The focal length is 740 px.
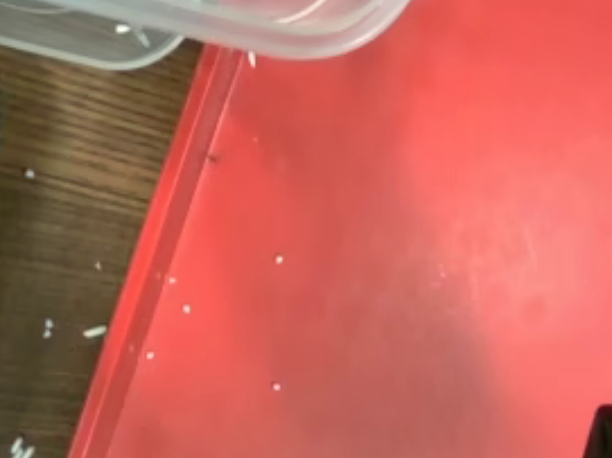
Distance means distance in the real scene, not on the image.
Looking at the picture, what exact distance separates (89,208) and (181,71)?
46mm

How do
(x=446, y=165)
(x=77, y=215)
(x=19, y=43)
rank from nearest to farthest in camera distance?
1. (x=19, y=43)
2. (x=77, y=215)
3. (x=446, y=165)

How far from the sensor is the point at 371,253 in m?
0.24

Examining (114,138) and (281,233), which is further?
(281,233)

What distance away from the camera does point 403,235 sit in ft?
0.79

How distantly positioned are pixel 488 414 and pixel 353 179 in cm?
10.6

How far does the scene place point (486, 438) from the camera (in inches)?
10.89

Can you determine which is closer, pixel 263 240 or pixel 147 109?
pixel 147 109

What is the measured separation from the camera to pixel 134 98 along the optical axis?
0.646 ft

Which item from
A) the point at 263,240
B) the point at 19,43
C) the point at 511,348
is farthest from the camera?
the point at 511,348

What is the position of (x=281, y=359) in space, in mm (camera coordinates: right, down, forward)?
(-8, 41, 233)

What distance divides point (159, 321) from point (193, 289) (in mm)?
13

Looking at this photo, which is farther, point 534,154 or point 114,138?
point 534,154

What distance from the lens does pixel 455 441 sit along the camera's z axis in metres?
0.27

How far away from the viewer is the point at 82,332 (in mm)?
207

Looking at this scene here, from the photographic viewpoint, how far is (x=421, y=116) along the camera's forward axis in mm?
234

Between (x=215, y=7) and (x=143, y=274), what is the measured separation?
0.12 meters

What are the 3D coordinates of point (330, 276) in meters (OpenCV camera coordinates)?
(0.007, 0.015, 0.233)

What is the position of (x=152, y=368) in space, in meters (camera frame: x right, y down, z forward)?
(-0.046, 0.041, 0.216)

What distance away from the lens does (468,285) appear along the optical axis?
257 millimetres

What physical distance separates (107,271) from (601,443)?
0.14 meters

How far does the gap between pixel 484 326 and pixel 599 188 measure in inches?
2.55

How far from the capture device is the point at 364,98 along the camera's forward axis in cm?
22.4
